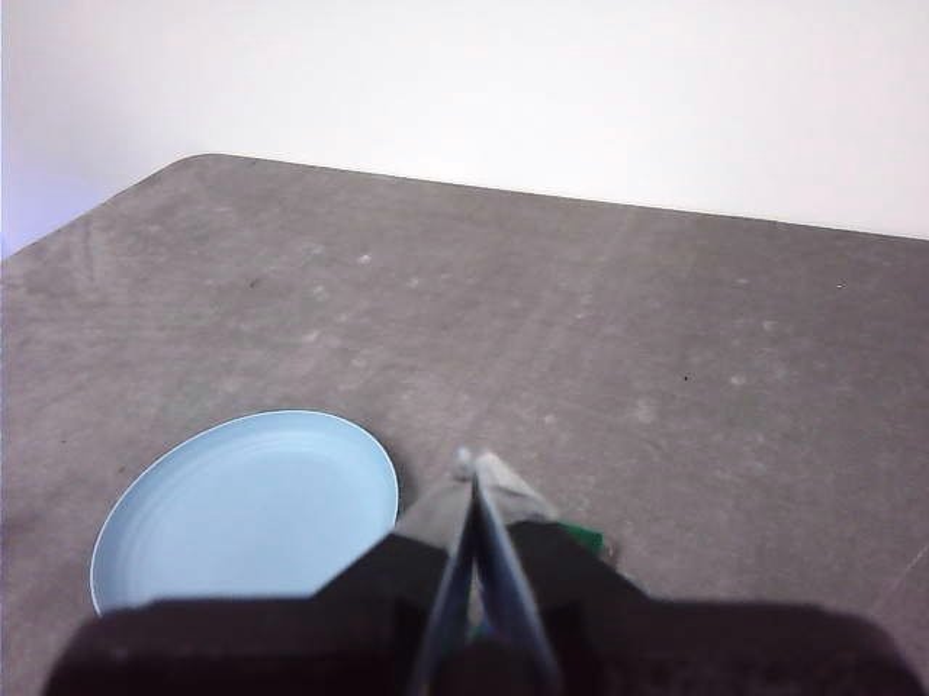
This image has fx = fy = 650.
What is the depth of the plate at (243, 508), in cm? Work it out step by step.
Real size ≈ 19.4 cm
Edge pixels: (106, 518), (398, 494)
Size in the image = √((398 - 106)² + (518 - 494)²) = 293 px
Distance = focal length × real size / size in the image = 650 × 19.4 / 293 = 43.0 cm
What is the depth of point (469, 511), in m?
0.11
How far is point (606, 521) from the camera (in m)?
0.45
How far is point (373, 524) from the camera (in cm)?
44.6
